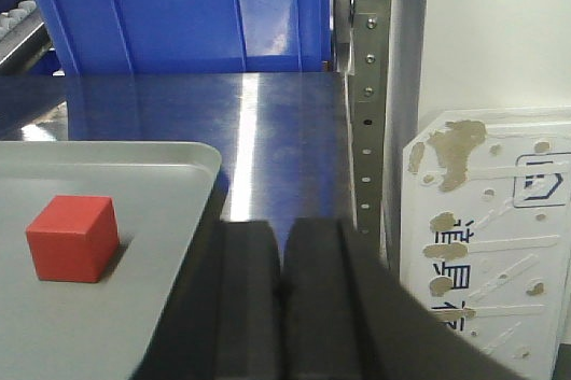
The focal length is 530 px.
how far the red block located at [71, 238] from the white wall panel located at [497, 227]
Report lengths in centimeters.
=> About 78 centimeters.
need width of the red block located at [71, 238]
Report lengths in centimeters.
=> Probably around 5 centimeters.
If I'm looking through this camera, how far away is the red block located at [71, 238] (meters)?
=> Looks like 0.31 meters.
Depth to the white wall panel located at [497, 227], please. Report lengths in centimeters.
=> Its depth is about 91 centimeters.
